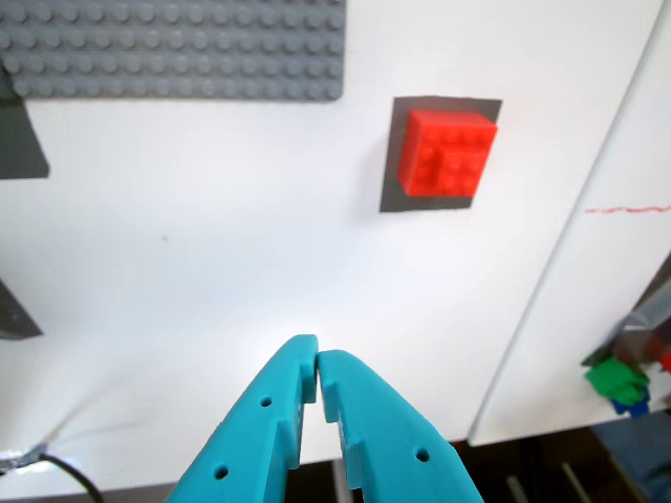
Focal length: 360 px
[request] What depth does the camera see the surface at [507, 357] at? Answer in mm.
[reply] 272 mm
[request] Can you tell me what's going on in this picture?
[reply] A turquoise gripper points over a white surface holding a studded grey plate and red toy bricks on a dark patch, with more colourful pieces off to the right.
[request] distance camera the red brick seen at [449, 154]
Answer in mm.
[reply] 139 mm
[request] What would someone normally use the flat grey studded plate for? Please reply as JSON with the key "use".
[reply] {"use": "a base for attaching toy building bricks"}
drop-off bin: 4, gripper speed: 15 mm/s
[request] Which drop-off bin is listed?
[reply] Bin 4
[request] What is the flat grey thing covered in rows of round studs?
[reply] A toy building brick baseplate
